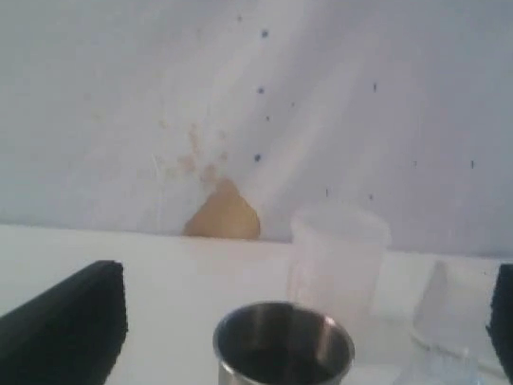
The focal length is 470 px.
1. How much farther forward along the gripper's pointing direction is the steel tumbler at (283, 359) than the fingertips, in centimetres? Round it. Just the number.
16
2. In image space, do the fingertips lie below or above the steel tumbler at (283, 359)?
above
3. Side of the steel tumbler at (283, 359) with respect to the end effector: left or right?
left
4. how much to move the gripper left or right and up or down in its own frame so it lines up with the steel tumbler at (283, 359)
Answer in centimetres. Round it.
left 1, down 17
